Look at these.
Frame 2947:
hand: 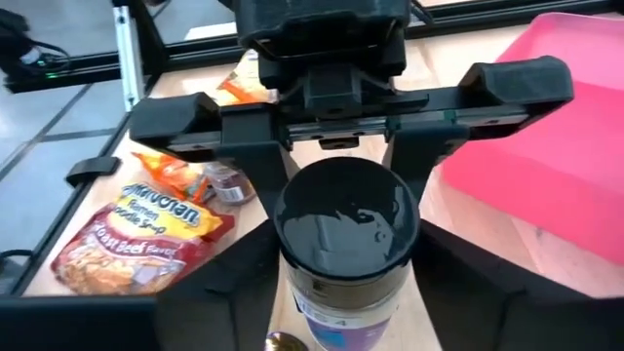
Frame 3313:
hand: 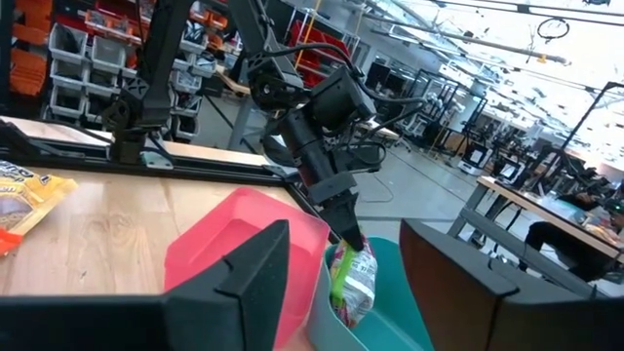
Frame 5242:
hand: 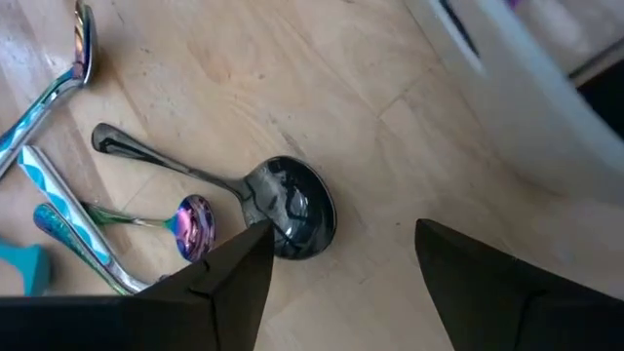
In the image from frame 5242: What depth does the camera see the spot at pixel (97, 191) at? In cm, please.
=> 19.4
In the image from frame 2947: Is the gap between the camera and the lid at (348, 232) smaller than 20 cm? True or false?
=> true
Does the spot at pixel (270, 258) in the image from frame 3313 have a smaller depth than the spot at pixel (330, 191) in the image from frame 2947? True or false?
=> true
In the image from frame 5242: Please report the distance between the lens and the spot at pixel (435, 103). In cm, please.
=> 11.3
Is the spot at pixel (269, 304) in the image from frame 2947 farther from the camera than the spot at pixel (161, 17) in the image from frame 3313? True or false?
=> false
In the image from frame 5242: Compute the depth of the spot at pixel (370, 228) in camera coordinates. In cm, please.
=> 12.0
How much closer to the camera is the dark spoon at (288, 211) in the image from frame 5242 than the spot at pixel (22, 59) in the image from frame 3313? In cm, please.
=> 173.2
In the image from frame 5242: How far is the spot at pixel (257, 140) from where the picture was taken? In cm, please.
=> 14.5
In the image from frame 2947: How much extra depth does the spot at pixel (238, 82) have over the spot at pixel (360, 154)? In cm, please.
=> 5.2
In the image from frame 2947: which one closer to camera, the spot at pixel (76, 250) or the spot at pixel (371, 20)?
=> spot at pixel (371, 20)
